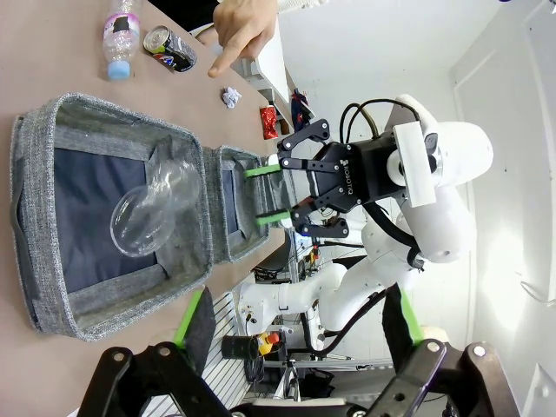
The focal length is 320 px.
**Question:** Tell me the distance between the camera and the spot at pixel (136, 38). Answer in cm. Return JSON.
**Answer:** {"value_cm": 37.1}

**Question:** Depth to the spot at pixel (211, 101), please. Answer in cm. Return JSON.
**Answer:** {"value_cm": 71.9}

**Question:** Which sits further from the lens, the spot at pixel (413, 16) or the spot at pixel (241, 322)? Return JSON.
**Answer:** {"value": "spot at pixel (413, 16)"}

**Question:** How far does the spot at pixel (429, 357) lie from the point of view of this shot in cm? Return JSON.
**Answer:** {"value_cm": 8.3}

